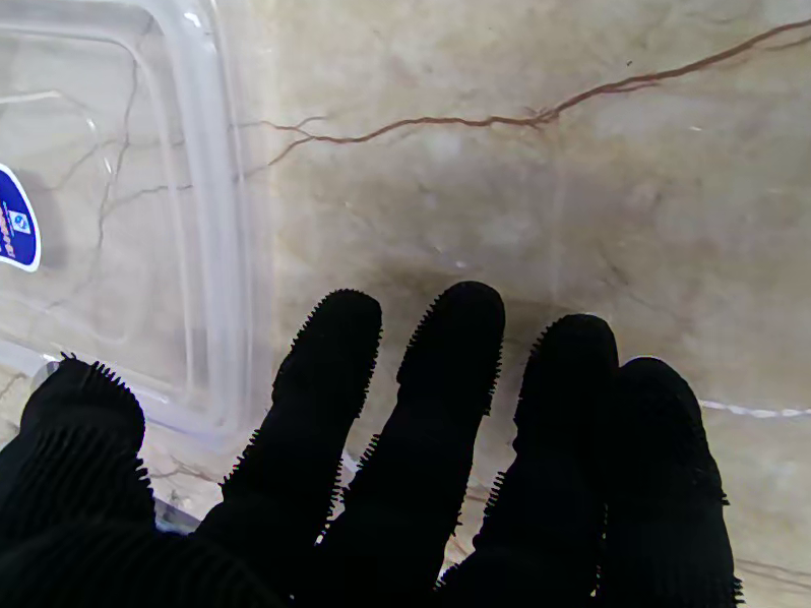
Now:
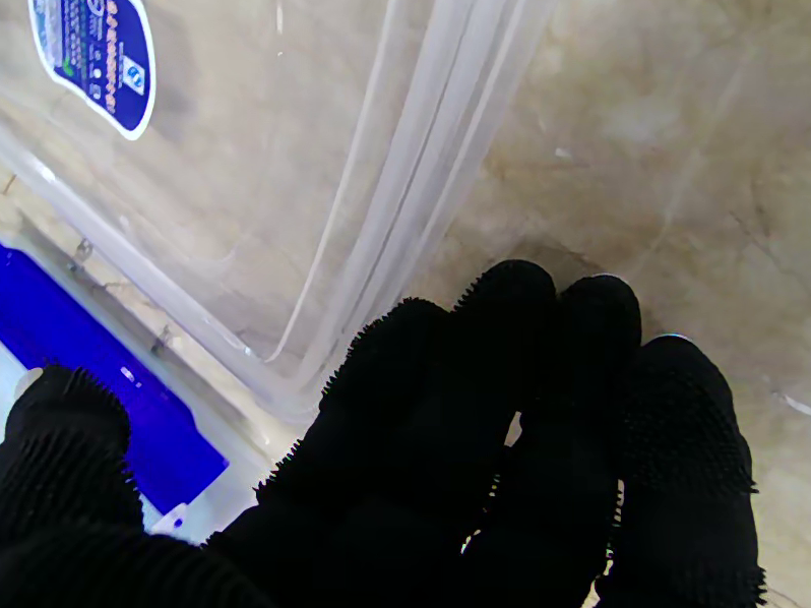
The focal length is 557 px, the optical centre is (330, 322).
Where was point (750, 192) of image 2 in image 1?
[603, 259]
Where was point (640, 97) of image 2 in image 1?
[501, 213]
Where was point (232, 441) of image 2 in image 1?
hidden
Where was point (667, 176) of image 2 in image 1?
[542, 262]
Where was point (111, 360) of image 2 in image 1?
hidden
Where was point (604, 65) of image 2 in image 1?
[467, 198]
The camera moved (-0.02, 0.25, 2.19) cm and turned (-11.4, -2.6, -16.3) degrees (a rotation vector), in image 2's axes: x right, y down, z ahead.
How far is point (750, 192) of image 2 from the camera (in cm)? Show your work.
In image 1: (603, 259)
Lens distortion: small
Without the rotation = (603, 259) rotated by (11.4, 2.6, 16.3) degrees = (667, 230)
Disparity in x = 667 - 750 = -83 px
Pixels from centre = 667 - 330 = 337 px
Depth = (focal length * move right - pixels from centre * move ahead) / disparity = (557 * (-0.02) - 337 * 2.19) / (-83) = (-11.14 - 738.03) / (-83) = -749.17 / (-83) = 9.0 cm
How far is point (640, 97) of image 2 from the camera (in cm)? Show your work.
In image 1: (501, 213)
Lens distortion: small
Without the rotation = (501, 213) rotated by (11.4, 2.6, 16.3) degrees = (581, 152)
Disparity in x = 581 - 640 = -59 px
Pixels from centre = 581 - 330 = 251 px
Depth = (focal length * move right - pixels from centre * move ahead) / disparity = (557 * (-0.02) - 251 * 2.19) / (-59) = (-11.14 - 549.69) / (-59) = -560.83 / (-59) = 9.5 cm
